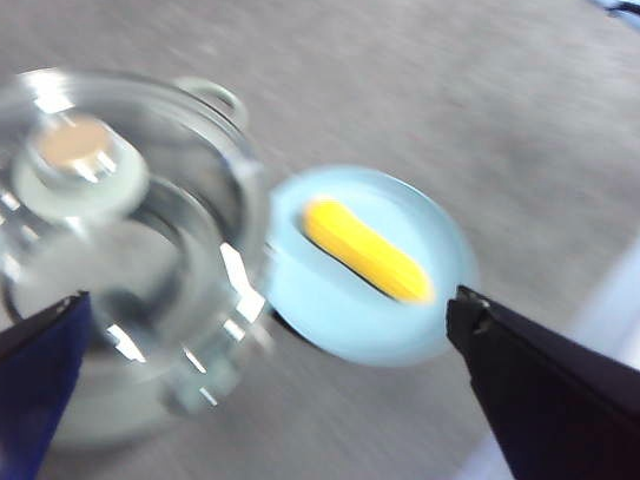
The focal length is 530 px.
The Euclidean distance from the gripper fingertips to the yellow corn is 35.3cm.
The straight-line distance between the gripper tips and the lid at (58,184) is 21.0cm.
